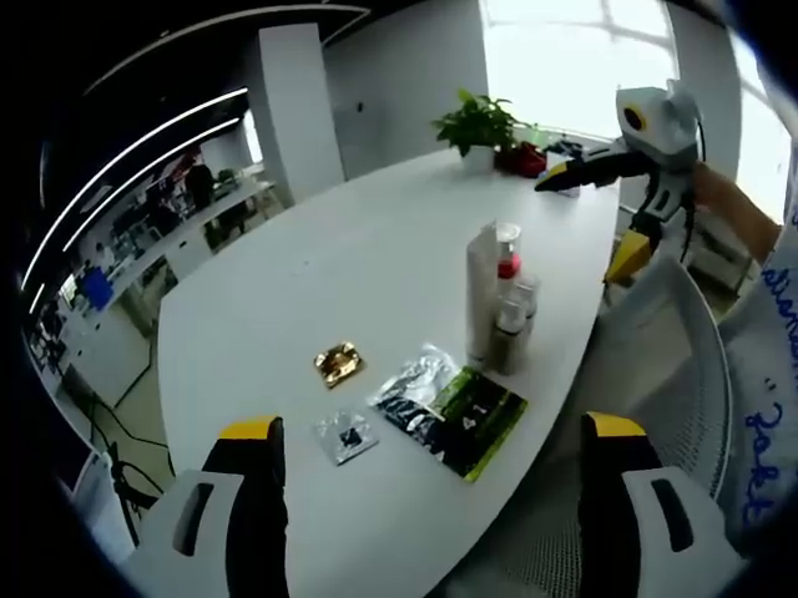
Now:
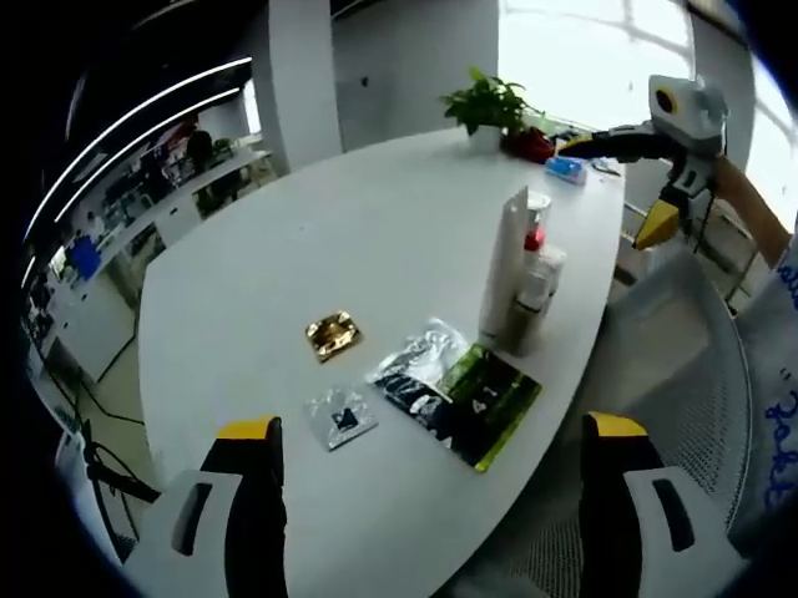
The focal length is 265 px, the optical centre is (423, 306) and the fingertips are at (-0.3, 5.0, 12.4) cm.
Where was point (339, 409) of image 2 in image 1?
[345, 429]
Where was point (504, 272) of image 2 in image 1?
[478, 302]
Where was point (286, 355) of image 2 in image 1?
[295, 383]
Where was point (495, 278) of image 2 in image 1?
[472, 307]
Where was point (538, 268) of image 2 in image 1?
[511, 296]
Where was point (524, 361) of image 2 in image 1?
[511, 380]
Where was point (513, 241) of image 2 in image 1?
[481, 275]
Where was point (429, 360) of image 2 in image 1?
[424, 383]
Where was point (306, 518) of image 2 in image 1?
[314, 527]
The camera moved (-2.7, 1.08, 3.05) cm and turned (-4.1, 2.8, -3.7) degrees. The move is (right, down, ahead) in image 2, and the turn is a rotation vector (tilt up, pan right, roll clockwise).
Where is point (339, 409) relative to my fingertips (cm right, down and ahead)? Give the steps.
In image 1: (345, 429)
Lens distortion: too large to triangulate
Depth by eye ≈ 25.2 cm
Right of the camera ≈ -8.8 cm
Down from the camera ≈ 10.8 cm
Offset = (right, down, depth) - fingertips = (-8.8, 10.8, 25.2) - (-0.3, 5.0, 12.4) = (-8.5, 5.8, 12.8) cm
Between the fingers? no
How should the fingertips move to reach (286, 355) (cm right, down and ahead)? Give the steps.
In image 1: (295, 383)
Lens distortion: too large to triangulate
Depth by eye ≈ 30.0 cm
Right of the camera ≈ -17.5 cm
Down from the camera ≈ 6.3 cm
Offset = (right, down, depth) - fingertips = (-17.5, 6.3, 30.0) - (-0.3, 5.0, 12.4) = (-17.2, 1.3, 17.6) cm
Between the fingers? no
